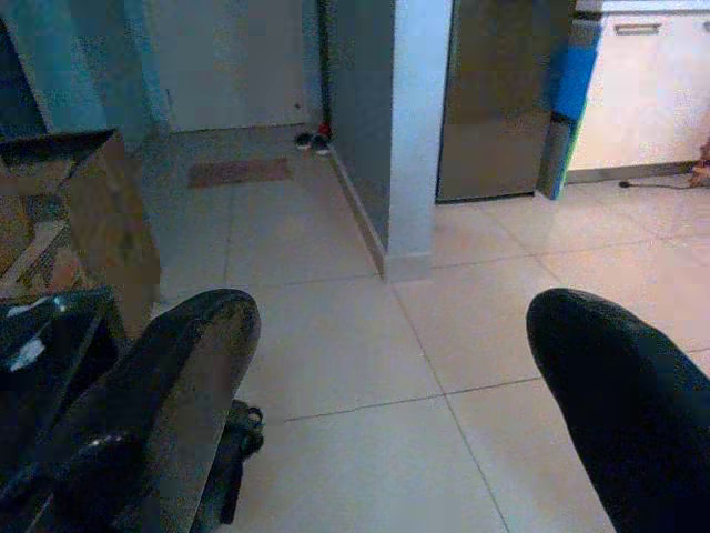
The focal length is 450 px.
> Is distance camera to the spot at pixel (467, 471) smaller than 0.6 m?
no
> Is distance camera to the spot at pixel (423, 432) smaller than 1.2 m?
yes
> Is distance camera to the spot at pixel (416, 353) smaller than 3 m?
yes
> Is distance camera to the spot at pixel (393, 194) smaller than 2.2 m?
yes
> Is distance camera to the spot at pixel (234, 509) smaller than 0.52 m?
no
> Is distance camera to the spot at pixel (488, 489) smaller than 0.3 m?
no
